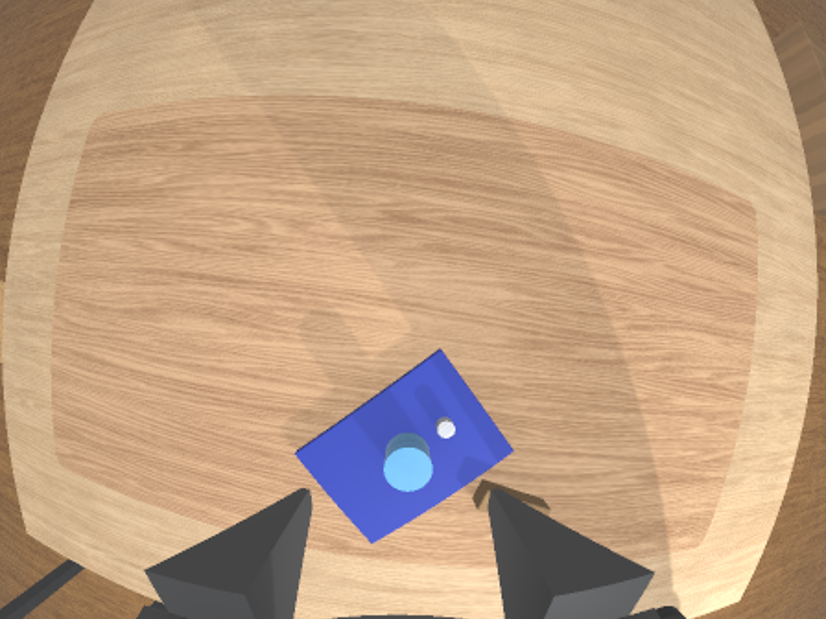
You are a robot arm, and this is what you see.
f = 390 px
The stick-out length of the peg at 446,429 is 1.0 centimeters.
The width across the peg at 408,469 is 2.8 centimeters.
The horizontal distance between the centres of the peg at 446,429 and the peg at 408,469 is 3.0 centimeters.
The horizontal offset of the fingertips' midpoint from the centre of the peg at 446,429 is 3.1 centimeters.
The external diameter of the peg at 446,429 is 1.1 centimeters.
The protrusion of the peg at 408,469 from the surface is 2.9 centimeters.
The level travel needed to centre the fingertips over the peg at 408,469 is 3.0 centimeters.
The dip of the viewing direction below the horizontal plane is 88 deg.
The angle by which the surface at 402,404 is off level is 0 deg.
